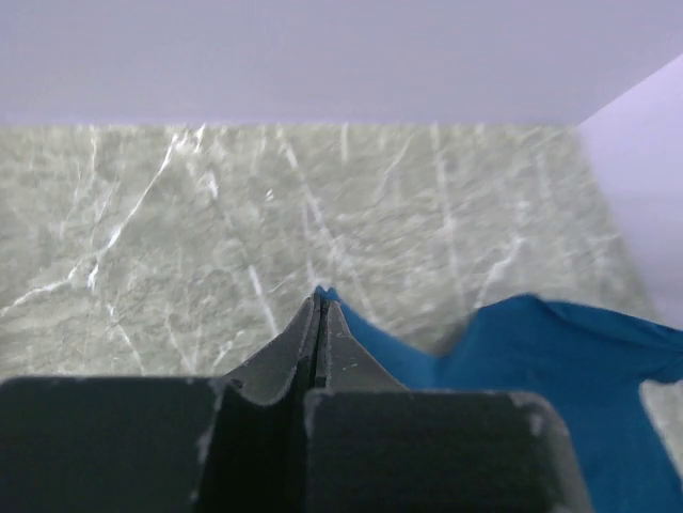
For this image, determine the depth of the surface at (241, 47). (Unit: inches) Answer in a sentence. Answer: The camera is separated from the surface at (241, 47) by 14.9 inches.
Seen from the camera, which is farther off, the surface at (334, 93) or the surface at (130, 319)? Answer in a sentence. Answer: Of the surface at (334, 93) and the surface at (130, 319), the one with the larger depth is the surface at (334, 93).
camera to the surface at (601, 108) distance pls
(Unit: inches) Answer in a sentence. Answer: In camera coordinates, the surface at (601, 108) has a depth of 29.0 inches.
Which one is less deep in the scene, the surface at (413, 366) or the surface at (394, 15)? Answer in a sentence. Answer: Comparing the surface at (413, 366) and the surface at (394, 15), the smaller distance from the camera belongs to the surface at (394, 15).
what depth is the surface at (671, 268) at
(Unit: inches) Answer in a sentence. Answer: The camera is separated from the surface at (671, 268) by 26.4 inches.
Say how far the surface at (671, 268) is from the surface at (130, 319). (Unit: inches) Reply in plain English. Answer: Straight-line distance, the surface at (671, 268) to the surface at (130, 319): 31.0 inches.
